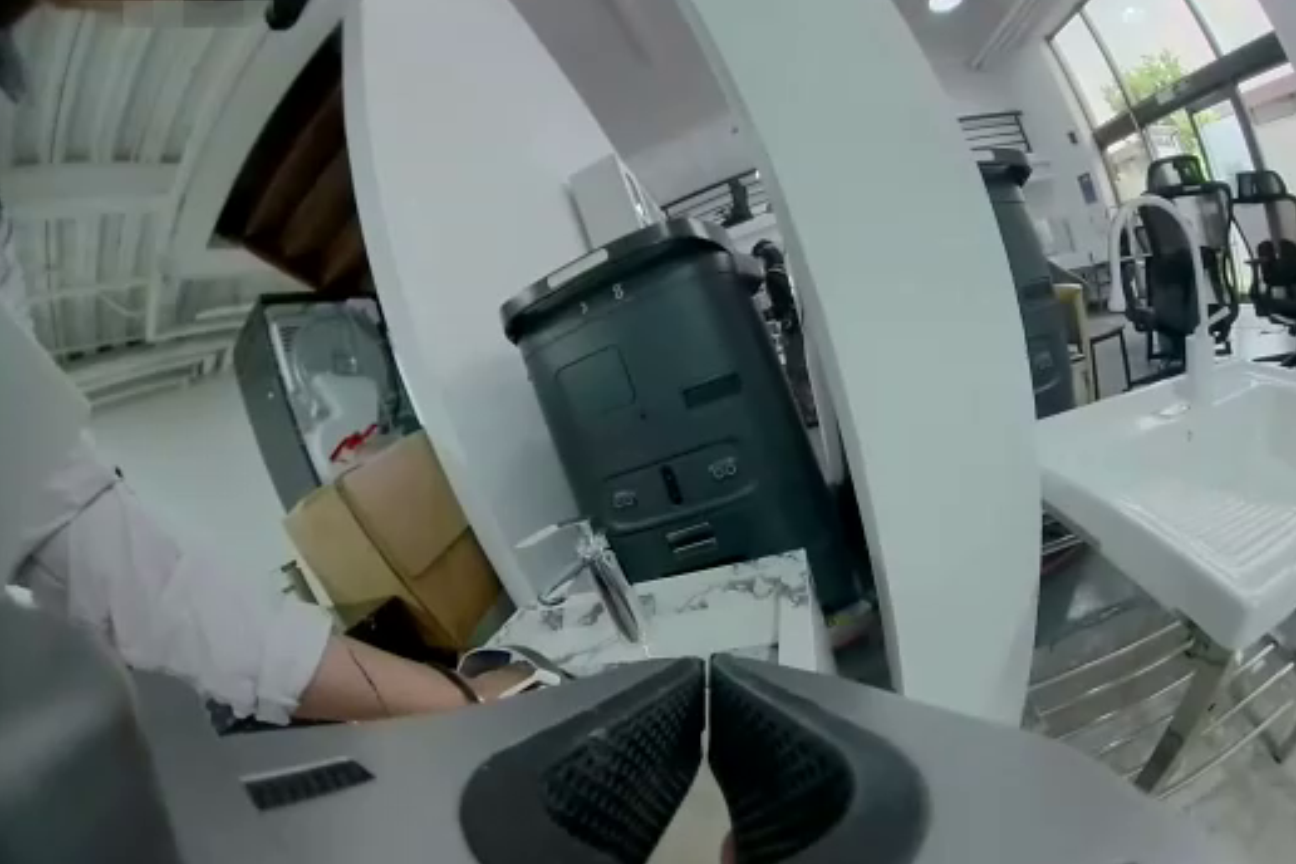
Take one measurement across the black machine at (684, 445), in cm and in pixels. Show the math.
True size ≈ 53.5 cm
Edges: (574, 491), (792, 401)
Apparent size = sqrt((792 - 574)^2 + (491 - 401)^2) = 236 px
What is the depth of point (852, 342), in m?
0.364
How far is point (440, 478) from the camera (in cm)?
82.3
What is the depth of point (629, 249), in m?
0.628
